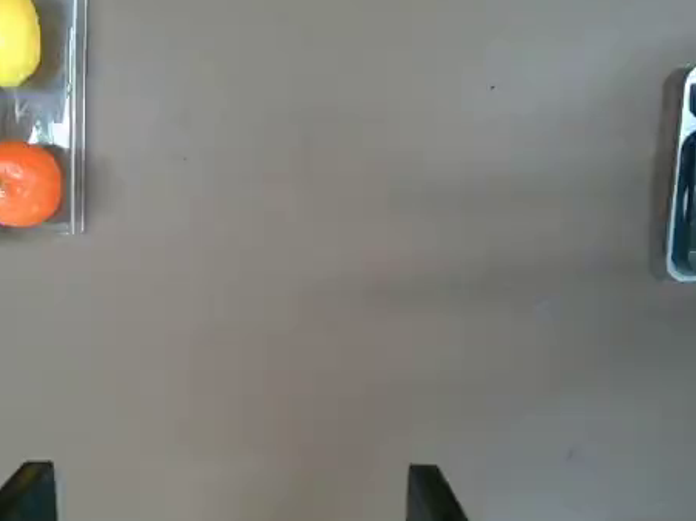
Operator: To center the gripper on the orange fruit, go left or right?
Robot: Left.
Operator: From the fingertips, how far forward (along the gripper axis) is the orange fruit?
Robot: 13.7 inches.
